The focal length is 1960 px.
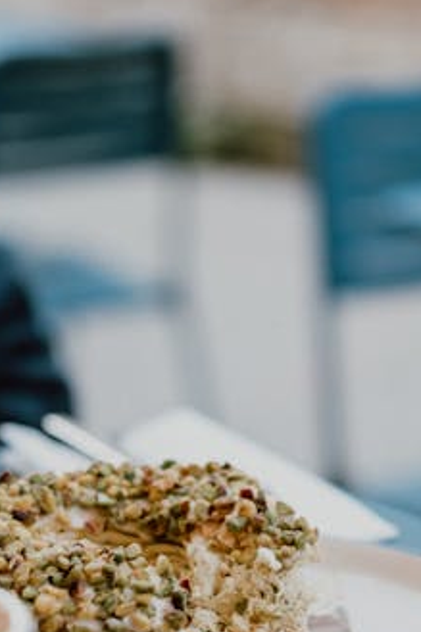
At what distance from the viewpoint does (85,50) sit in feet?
12.2

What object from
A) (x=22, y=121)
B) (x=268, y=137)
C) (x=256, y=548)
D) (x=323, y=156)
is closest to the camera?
(x=256, y=548)

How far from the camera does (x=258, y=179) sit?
749cm

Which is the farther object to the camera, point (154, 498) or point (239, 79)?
point (239, 79)

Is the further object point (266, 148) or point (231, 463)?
point (266, 148)

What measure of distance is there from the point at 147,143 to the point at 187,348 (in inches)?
22.2

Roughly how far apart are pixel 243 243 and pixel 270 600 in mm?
5467

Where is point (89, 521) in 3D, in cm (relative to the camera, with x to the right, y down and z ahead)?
(-5, 9, 88)

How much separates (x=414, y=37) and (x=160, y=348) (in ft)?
6.93

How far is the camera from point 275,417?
14.1 feet

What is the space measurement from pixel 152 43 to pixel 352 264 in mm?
1309

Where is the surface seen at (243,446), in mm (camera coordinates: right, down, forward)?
(19, 75, 1115)

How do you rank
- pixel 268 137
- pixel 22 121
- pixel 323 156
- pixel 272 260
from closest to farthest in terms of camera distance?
pixel 323 156 < pixel 22 121 < pixel 272 260 < pixel 268 137

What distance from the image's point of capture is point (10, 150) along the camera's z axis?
3.60 m

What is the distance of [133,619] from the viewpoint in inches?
30.2

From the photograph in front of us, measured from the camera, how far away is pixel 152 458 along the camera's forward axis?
3.62ft

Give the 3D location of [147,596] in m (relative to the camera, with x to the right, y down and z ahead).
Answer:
(-0.03, 0.11, 0.78)

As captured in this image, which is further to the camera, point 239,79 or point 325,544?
point 239,79

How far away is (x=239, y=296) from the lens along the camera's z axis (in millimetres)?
5514

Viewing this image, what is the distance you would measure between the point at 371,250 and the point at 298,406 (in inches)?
68.2

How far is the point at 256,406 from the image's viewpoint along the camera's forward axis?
4408 mm

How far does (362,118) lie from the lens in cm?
276

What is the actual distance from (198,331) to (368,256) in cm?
224
